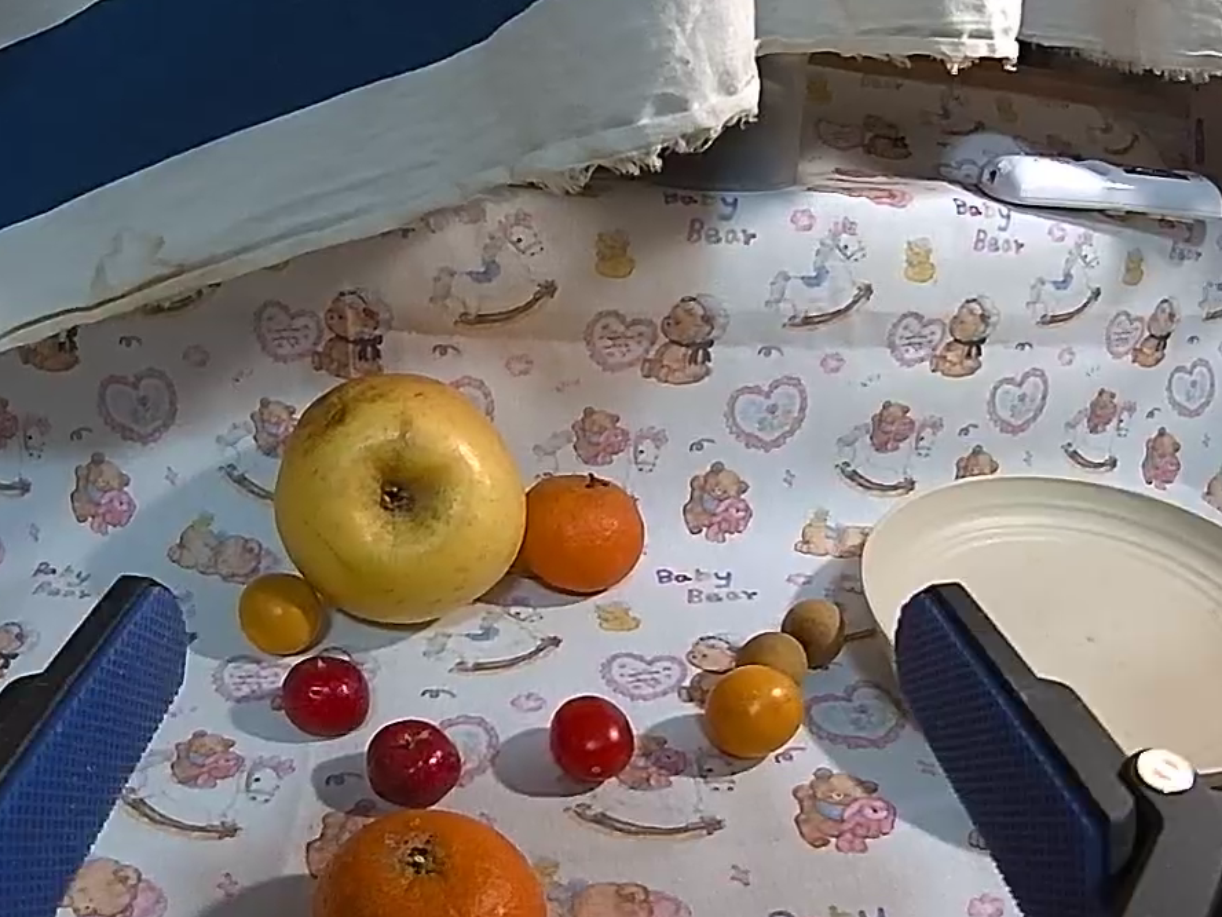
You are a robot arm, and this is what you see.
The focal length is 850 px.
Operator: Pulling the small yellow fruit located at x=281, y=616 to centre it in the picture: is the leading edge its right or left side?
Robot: Right
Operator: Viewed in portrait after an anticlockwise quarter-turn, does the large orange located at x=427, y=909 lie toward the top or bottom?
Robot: Bottom
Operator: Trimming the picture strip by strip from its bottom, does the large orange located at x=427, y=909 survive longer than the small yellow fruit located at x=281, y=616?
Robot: No
